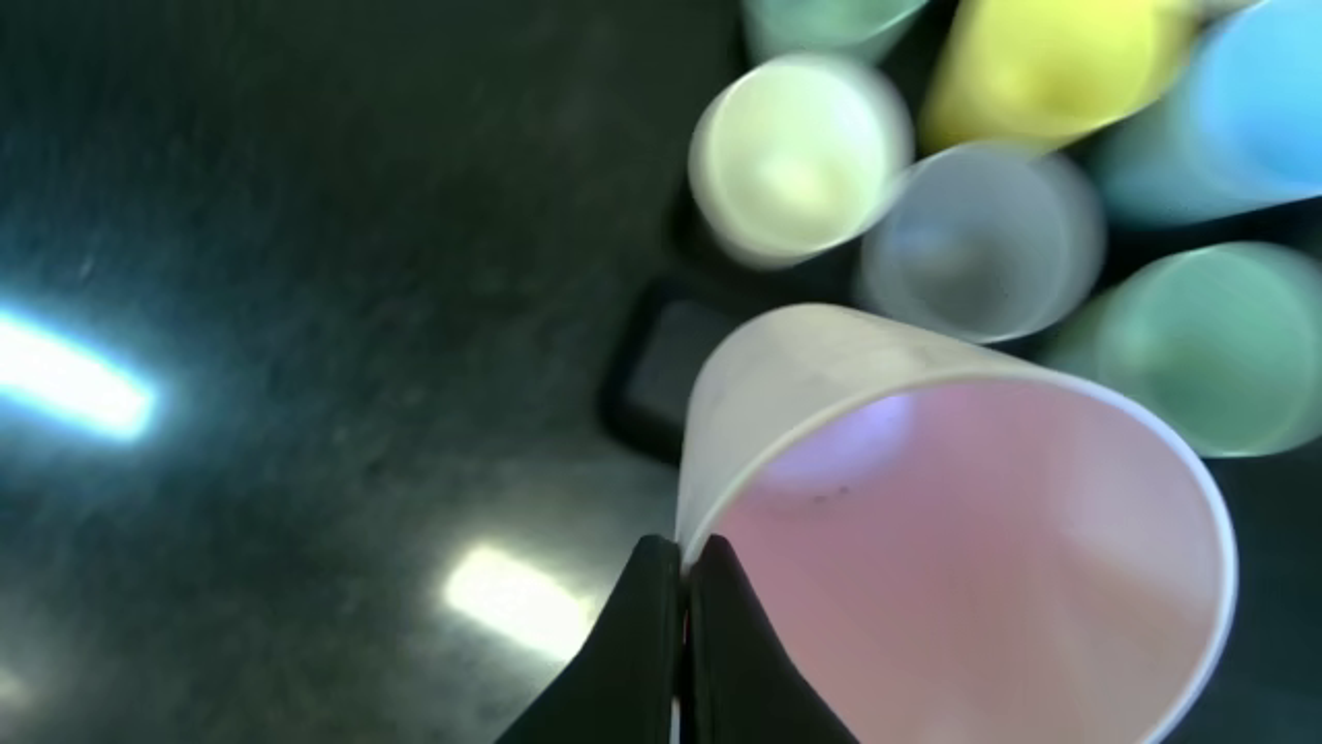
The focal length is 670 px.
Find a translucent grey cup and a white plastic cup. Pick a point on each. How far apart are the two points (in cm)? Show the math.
Translucent grey cup: at (982, 236), depth ≈ 25.5 cm
White plastic cup: at (796, 153), depth ≈ 26.1 cm
Offset across the image ≈ 7.7 cm
Depth offset = 26.1 - 25.5 = 0.6 cm
Total distance = √(offset across the image² + depth offset²) = √(7.7² + 0.6²) = 7.7 cm
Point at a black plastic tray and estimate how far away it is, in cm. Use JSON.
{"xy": [666, 377], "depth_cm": 34.1}
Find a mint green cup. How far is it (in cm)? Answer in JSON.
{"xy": [1219, 339], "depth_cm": 24.5}
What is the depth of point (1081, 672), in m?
0.104
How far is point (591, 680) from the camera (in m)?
0.062
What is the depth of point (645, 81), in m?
0.351
